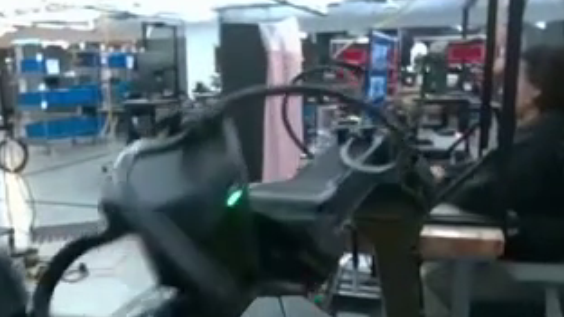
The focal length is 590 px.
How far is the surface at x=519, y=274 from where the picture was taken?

1.71 m.

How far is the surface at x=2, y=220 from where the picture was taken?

4.47 m.

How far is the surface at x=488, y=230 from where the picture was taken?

1.76 m.

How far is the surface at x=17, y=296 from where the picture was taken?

0.25 m.

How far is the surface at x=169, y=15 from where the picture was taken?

5.78 m.

